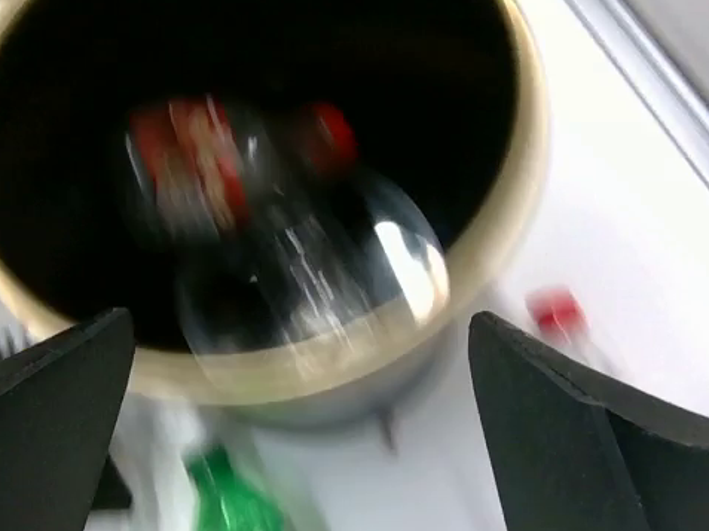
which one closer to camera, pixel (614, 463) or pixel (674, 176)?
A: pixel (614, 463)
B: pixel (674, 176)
A
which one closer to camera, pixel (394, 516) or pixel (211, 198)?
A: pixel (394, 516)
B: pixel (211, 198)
B
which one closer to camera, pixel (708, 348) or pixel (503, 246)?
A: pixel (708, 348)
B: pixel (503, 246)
B
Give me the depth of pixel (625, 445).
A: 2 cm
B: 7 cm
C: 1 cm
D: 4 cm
B
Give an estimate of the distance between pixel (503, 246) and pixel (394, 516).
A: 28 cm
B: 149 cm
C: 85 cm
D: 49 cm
A
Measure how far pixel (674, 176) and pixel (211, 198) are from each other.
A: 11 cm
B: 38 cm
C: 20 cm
B
